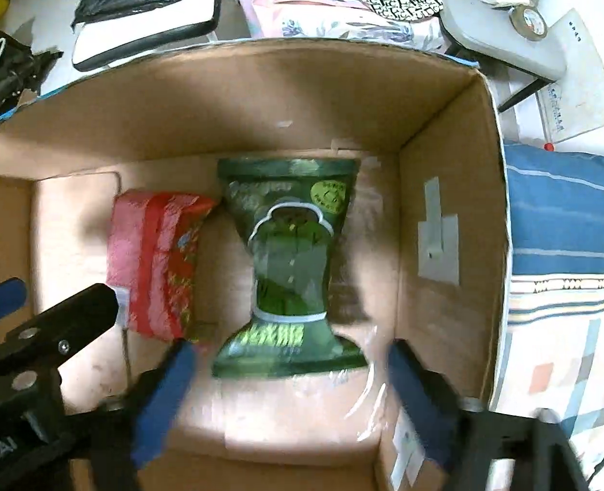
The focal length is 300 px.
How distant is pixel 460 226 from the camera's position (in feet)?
0.37

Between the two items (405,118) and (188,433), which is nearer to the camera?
(405,118)

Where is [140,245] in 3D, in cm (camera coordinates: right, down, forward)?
(-9.5, -0.1, 16.0)

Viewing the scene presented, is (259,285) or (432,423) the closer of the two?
(432,423)

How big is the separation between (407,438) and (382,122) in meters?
0.17

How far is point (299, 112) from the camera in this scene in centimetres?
13.0

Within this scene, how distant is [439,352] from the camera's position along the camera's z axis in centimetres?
12.6

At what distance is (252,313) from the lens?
134mm

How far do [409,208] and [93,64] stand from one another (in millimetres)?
832

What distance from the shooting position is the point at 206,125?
0.14m

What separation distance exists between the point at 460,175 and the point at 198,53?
0.11m

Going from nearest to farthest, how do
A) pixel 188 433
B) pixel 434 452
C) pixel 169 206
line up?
pixel 434 452
pixel 169 206
pixel 188 433

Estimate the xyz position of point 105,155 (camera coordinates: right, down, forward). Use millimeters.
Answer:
(-130, -63, 161)

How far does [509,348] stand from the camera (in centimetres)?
18.1

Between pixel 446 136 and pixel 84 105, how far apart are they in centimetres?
16.1

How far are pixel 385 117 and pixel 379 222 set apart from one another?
70 mm

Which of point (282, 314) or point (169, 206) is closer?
point (282, 314)

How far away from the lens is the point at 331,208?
152 millimetres

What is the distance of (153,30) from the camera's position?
1.606ft

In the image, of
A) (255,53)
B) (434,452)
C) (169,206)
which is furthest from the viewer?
(169,206)

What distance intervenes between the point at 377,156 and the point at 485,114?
3.82 inches

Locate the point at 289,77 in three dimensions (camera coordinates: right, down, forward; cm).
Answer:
(-0.4, -6.3, 9.8)

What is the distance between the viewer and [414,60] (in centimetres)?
8.3
